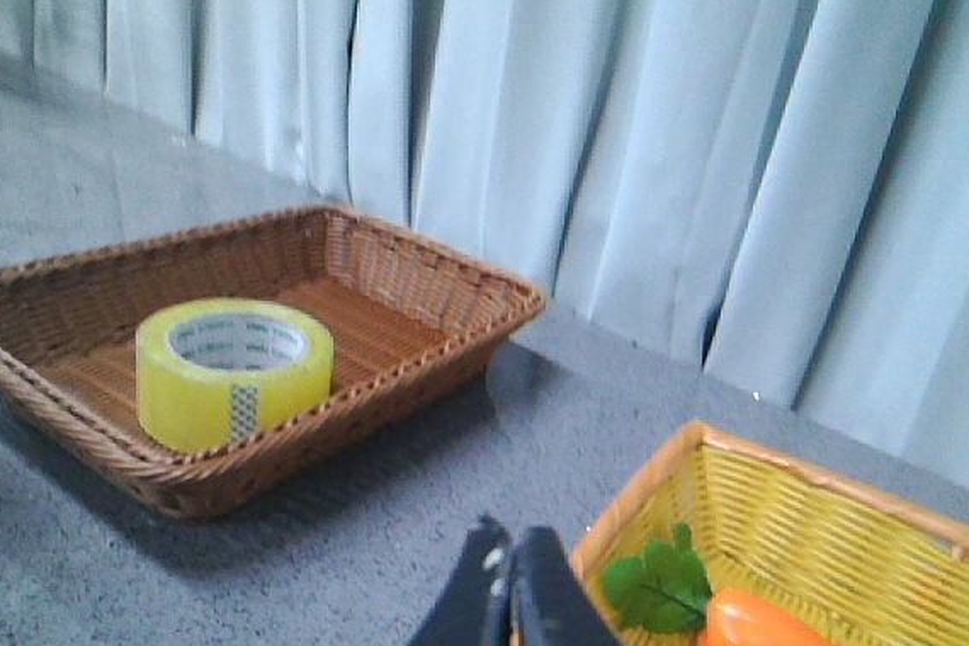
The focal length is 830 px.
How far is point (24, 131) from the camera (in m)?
0.95
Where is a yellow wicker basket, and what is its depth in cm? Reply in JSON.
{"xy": [918, 590], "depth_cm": 43.8}
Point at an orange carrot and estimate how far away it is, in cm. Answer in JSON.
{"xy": [755, 645], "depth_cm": 38.0}
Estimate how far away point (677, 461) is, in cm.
46.1
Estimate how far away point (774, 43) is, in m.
0.60
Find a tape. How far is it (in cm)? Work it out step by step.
Location: (223, 395)
Opposite edges: (136, 374), (330, 374)
Apparent size = 330 - 136 = 194 px
Physical size ≈ 10.4 cm
Distance from the camera = focal length · physical size / apparent size = 830 · 10.4 / 194 = 44.5 cm
